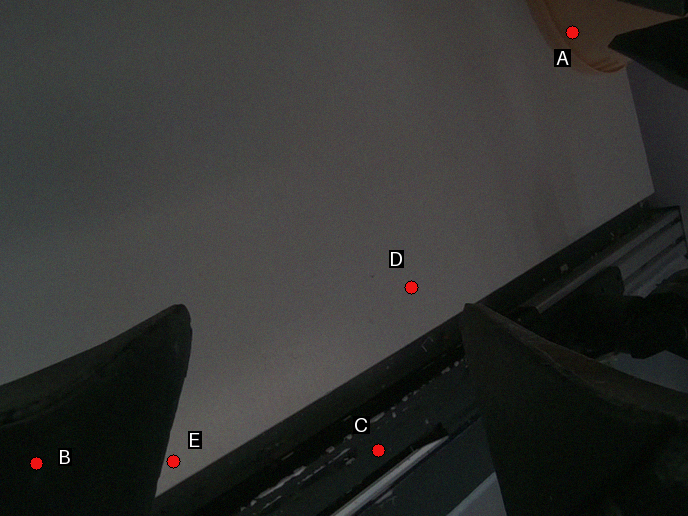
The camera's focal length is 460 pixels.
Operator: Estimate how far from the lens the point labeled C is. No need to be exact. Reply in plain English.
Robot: Relative to the camera, the point labeled C sits at a depth of 38 cm.
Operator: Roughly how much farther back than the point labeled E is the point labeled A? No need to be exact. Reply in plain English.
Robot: The additional distance from the camera to the point labeled A, beyond the point labeled E, is 24 cm.
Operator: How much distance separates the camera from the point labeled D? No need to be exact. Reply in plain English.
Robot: By my estimate, the point labeled D is 41 cm from the camera.
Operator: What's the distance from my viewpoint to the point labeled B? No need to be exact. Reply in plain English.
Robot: The z-distance from the camera to the point labeled B is 7 cm.
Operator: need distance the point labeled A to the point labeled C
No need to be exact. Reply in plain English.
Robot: The direct distance between the point labeled A and the point labeled C works out to 50 cm.
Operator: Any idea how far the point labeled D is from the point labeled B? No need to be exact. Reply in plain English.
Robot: The 3D distance between the point labeled D and the point labeled B comes to 36 cm.
